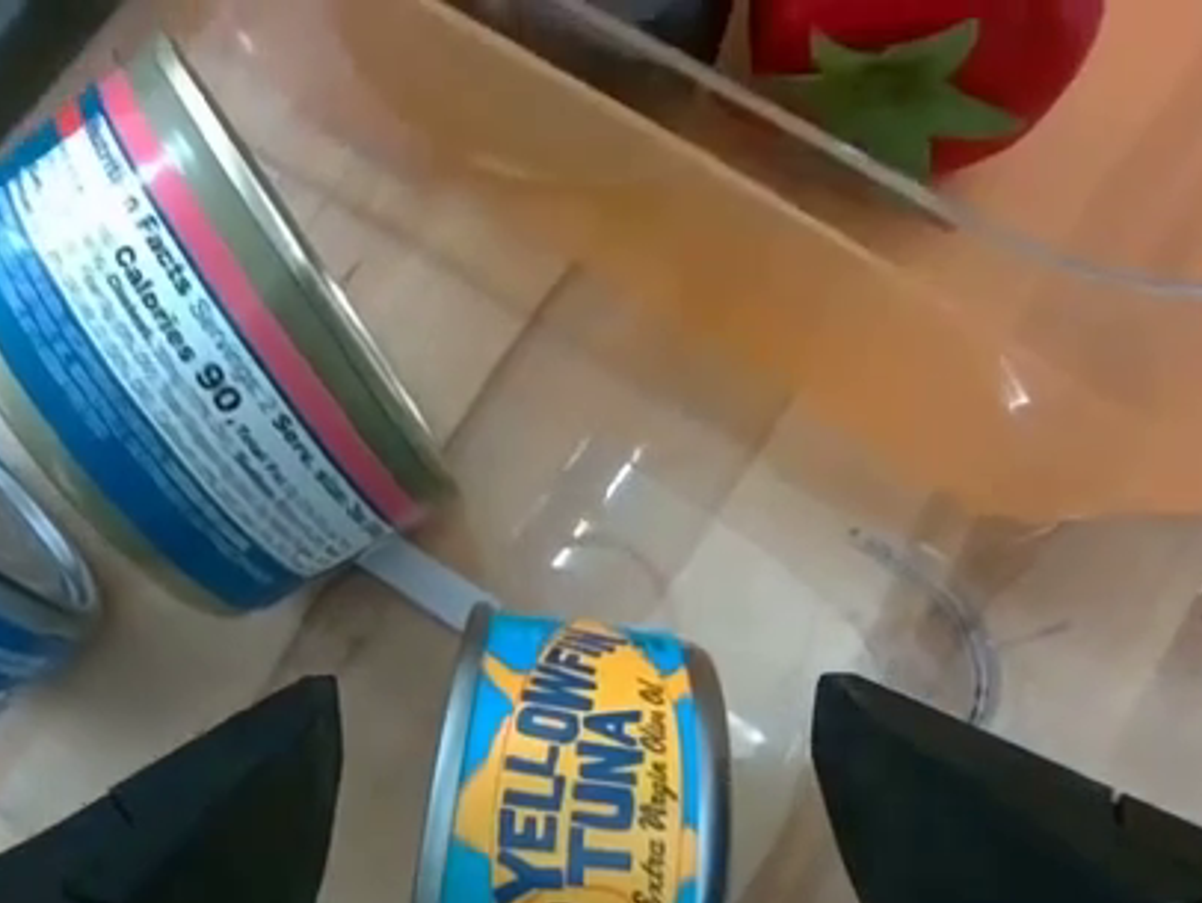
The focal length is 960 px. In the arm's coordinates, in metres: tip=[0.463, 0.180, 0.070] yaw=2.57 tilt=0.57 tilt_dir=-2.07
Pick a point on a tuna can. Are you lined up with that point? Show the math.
Tuna can: pixel (569, 877)
Going straight down, the gripper lands at: (584, 709)
Error right in the picture ≈ -0.003 m
Error up in the picture ≈ -0.018 m
Picture right, in the arm's axes = (cos(yaw), sin(yaw)) = (cos(2.57), sin(2.57)) = (-0.841, 0.541)
Picture up, in the arm's axes = (-sin(yaw), cos(yaw)) = (-0.541, -0.841)
Move = error right × picture right + error up × picture up = -0.003 × (-0.841, 0.541) + (-0.018) × (-0.541, -0.841) = (0.012, 0.014) m
Target = tip + move = (0.463, 0.180) + (0.012, 0.014) = (0.475, 0.194) m
Length of the move = √(0.012² + 0.014²) = 0.018 m
Lined up (within 0.02 m)? 0.018 < 0.02, so yes
